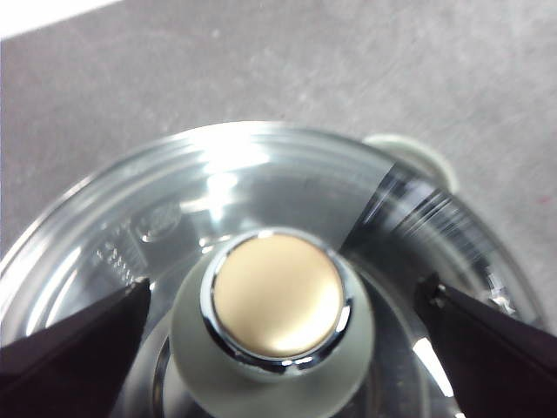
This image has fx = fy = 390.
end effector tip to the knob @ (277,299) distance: 10 millimetres
